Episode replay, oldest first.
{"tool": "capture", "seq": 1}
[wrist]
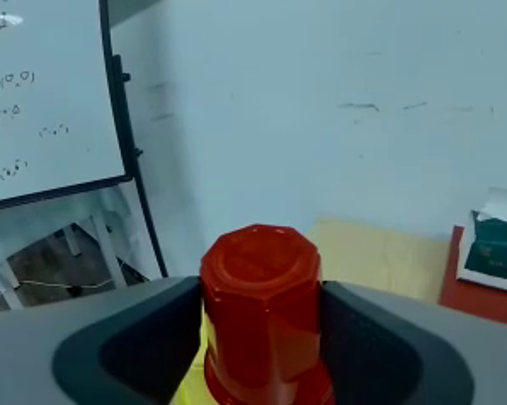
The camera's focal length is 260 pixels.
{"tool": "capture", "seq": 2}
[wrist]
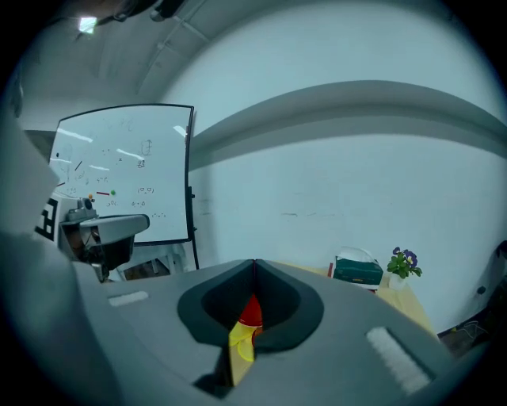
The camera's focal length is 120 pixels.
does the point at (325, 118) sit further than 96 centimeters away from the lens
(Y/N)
N
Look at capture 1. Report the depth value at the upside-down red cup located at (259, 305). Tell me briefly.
8.7 centimeters or so.
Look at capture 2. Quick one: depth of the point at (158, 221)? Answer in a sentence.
Its depth is about 56.6 centimeters.
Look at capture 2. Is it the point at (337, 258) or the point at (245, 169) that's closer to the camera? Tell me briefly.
Looks like the point at (337, 258).
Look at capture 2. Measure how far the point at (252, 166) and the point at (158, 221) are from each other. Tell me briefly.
Around 61.9 centimeters.
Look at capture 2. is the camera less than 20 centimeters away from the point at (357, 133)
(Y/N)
N
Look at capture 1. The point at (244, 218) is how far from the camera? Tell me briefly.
Close to 74.0 centimeters.
